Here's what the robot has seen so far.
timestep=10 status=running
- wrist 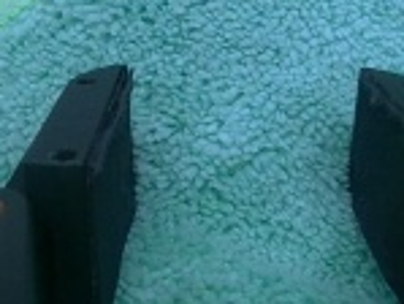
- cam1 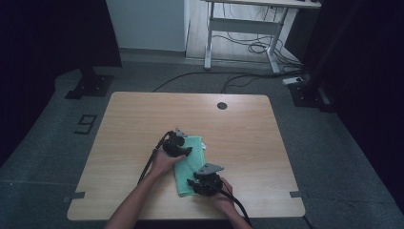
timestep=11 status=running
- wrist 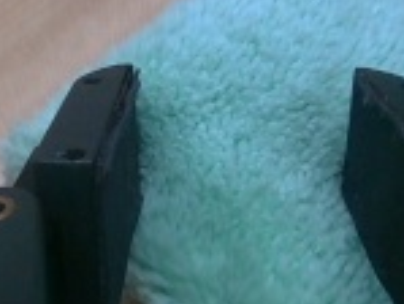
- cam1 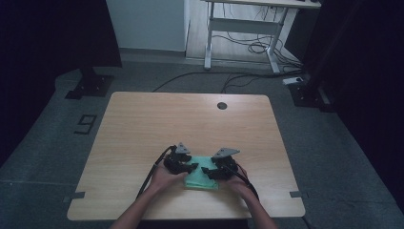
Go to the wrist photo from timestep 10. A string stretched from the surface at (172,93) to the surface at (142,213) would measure one inch.
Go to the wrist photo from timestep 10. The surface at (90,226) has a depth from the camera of three inches.
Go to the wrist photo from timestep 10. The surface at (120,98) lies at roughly four inches from the camera.
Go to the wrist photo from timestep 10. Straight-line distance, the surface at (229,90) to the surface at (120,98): one inch.
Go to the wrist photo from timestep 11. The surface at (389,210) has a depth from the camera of three inches.
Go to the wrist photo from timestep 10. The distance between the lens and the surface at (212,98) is four inches.
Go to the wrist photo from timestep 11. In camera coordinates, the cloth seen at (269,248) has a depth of four inches.
